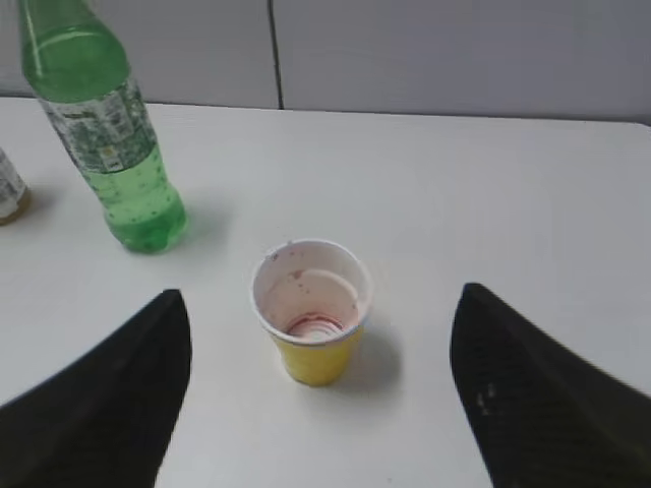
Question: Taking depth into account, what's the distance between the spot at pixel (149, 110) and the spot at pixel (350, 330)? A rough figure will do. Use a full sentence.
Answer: distance from the spot at pixel (149, 110) to the spot at pixel (350, 330) is roughly 38 cm

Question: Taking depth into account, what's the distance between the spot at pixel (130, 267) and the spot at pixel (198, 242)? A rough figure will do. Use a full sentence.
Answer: distance from the spot at pixel (130, 267) to the spot at pixel (198, 242) is roughly 6 cm

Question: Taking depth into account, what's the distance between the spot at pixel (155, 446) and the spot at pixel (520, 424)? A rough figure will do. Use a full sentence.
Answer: distance from the spot at pixel (155, 446) to the spot at pixel (520, 424) is roughly 7 cm

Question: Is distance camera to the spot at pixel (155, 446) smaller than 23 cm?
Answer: Yes.

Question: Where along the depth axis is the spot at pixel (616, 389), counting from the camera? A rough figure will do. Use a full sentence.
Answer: In this image, the depth of the spot at pixel (616, 389) is roughly 8 cm.

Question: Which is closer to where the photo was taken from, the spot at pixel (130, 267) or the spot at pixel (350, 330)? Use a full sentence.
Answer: Comparing the spot at pixel (130, 267) and the spot at pixel (350, 330), the smaller distance from the camera belongs to the spot at pixel (350, 330).

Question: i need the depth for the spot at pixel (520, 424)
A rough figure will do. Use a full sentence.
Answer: The spot at pixel (520, 424) has a depth from the camera of 9 cm.

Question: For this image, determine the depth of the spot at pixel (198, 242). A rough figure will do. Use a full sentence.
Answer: The camera depth at the spot at pixel (198, 242) is 42 cm.

